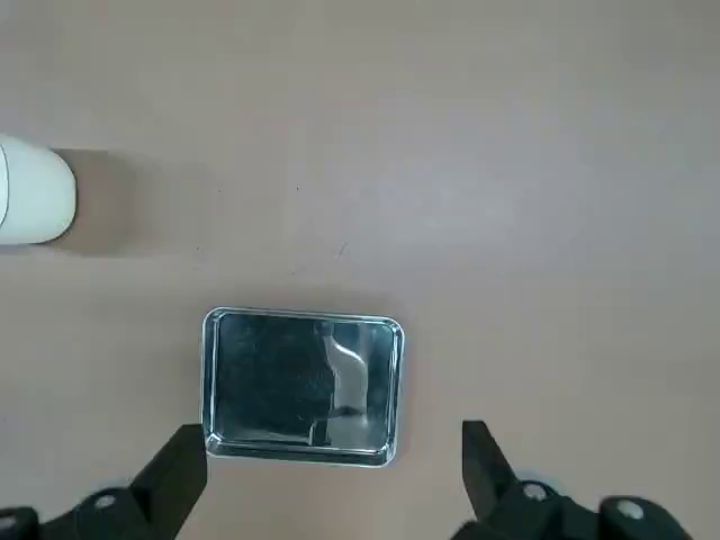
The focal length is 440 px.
Question: Need depth of the surface at [448, 309] from the camera.
Options: 2.431 metres | 0.582 metres | 1.190 metres
Answer: 0.582 metres

Question: So how far away from us is the surface at [228, 218] in this picture?
Options: 0.578 metres | 0.394 metres | 0.269 metres | 0.183 metres
Answer: 0.578 metres

Question: How far is the surface at [87, 348] located from the surface at [603, 188]?
Options: 3.003 metres | 0.355 metres | 0.724 metres | 1.474 metres
Answer: 0.724 metres

Question: Give me the depth of the surface at [603, 188].
Options: 0.569 metres | 1.177 metres | 2.433 metres
Answer: 0.569 metres

Question: The surface at [207, 369] is less than 1.4 metres from camera, true?
Options: Yes | No
Answer: Yes

Question: What is the distance between the surface at [448, 309] and the surface at [207, 369], measured point to point?
Options: 0.220 metres | 0.499 metres | 0.331 metres
Answer: 0.331 metres

